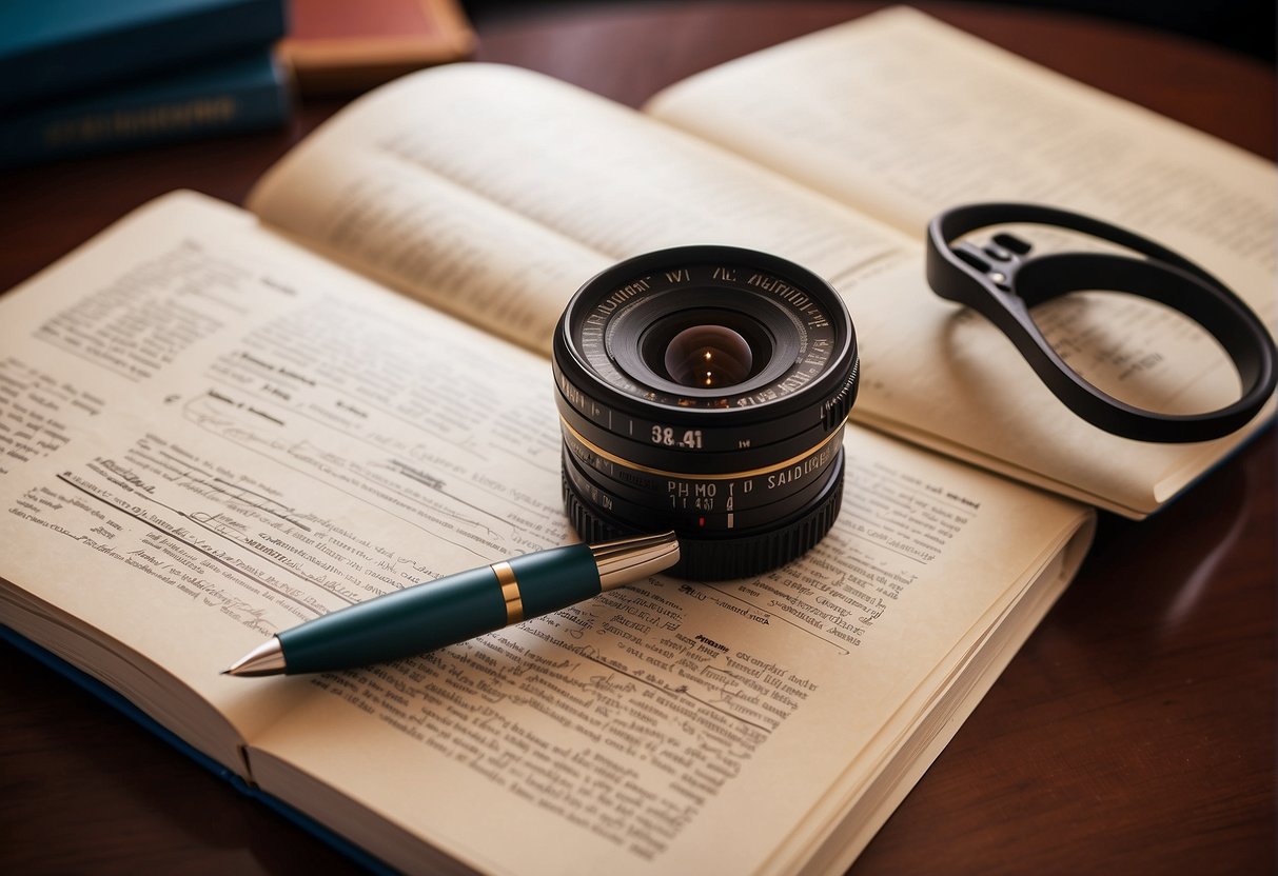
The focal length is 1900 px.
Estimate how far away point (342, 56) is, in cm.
63.0
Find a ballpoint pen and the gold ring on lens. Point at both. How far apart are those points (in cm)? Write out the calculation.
Ballpoint pen: at (456, 605), depth: about 40.6 cm
Gold ring on lens: at (695, 475), depth: about 40.7 cm
Difference in the image plane: about 5.8 cm
Depth difference = 40.7 - 40.6 = 0.1 cm
Straight-line distance = sqrt(difference in the image plane^2 + depth difference^2) = sqrt(5.8^2 + 0.1^2) = 5.8 cm
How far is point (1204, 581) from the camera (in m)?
0.458
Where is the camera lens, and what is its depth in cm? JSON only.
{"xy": [707, 405], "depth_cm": 40.2}
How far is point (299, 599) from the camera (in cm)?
42.3
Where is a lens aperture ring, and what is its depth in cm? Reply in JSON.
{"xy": [720, 550], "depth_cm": 42.4}
